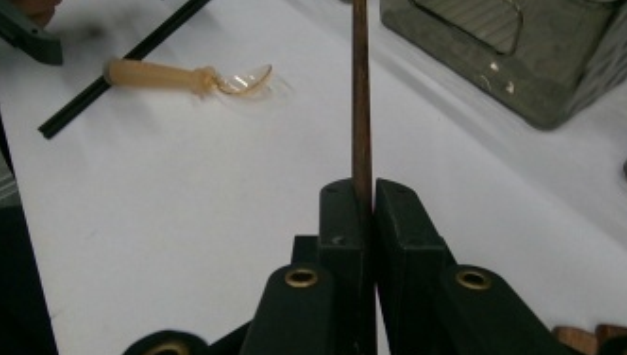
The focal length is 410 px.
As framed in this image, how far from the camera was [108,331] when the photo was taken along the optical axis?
19.4 cm

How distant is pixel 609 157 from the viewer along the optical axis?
20.7 cm

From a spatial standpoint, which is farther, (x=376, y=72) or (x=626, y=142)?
(x=376, y=72)

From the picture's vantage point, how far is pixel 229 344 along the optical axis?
64 millimetres

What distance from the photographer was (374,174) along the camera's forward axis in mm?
224

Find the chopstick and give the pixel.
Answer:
[359,68]

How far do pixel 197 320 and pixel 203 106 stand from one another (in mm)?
145

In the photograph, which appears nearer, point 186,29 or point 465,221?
point 465,221

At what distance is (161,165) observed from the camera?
0.254 meters

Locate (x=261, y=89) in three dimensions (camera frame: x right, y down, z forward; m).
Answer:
(-0.035, -0.059, 0.280)

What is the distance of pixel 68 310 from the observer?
0.204m

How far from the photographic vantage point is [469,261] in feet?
0.612

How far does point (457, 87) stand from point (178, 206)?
0.181 m

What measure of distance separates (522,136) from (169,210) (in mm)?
200

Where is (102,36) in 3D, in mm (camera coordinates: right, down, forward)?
(-178, -119, 351)

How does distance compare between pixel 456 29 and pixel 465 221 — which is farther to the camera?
pixel 456 29

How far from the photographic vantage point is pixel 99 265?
0.715ft

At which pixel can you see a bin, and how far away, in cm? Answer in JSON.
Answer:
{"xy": [535, 31], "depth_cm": 19.2}

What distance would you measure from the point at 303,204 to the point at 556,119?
142mm
